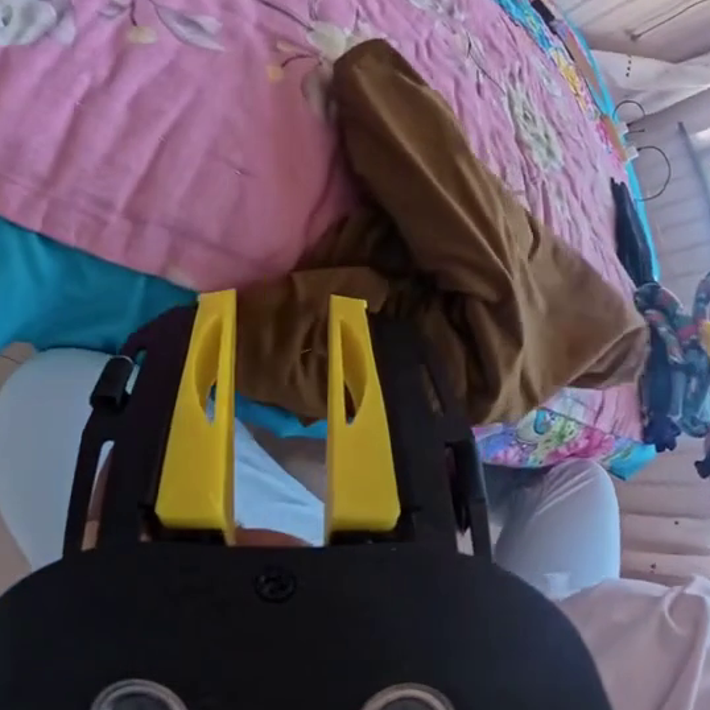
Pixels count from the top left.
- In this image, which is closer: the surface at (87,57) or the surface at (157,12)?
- The nearer one is the surface at (87,57).
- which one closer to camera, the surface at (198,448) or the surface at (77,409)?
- I'd say the surface at (198,448).
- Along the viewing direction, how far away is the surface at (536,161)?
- That's 18.9 in.
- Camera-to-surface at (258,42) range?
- The depth is 8.0 in.
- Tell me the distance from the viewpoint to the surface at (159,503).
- It's about 2.4 in away.
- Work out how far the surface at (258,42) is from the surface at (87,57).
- I'd say 5.0 in.
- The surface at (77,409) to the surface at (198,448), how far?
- Roughly 6.4 in.
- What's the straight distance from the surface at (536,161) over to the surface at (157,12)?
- Roughly 20.8 in.
